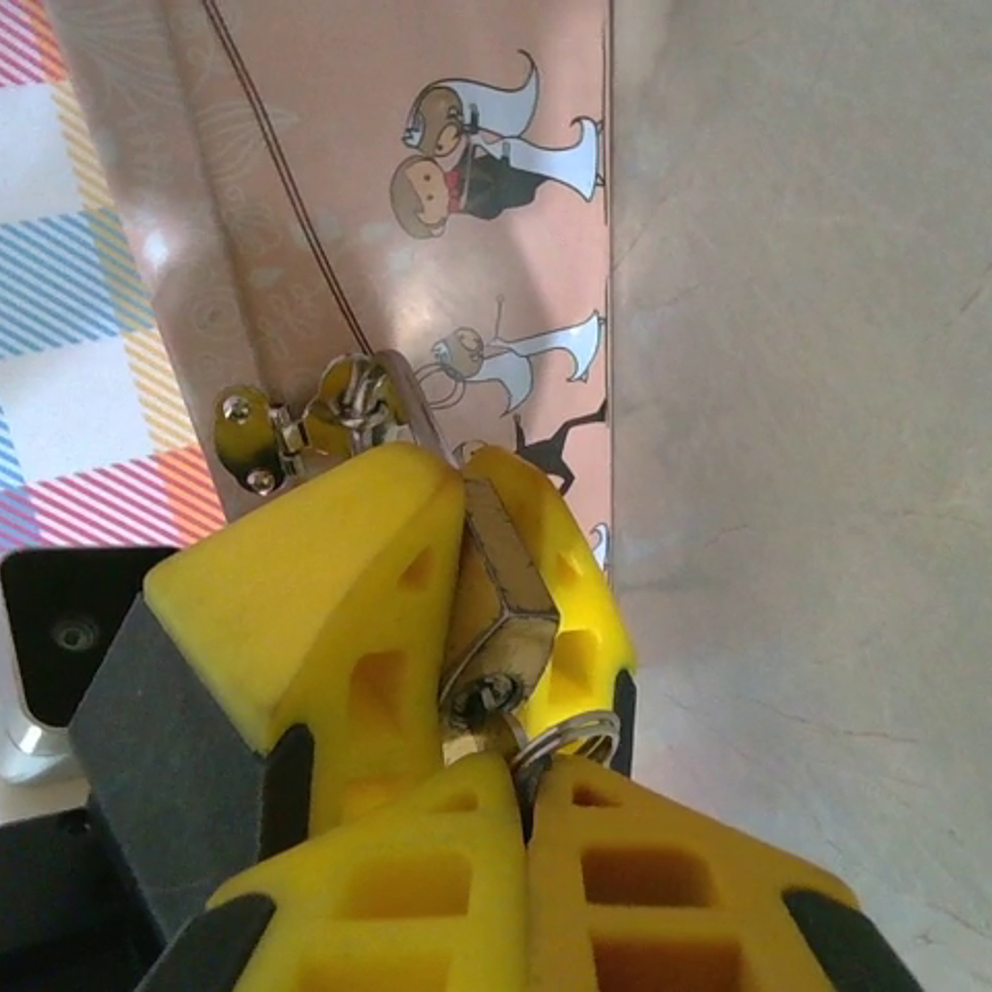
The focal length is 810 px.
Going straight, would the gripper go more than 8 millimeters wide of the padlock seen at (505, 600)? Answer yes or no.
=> Yes
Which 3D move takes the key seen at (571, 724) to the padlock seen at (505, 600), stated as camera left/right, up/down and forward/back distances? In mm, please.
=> 9 millimeters to the left, then 18 millimeters up, then 11 millimeters back
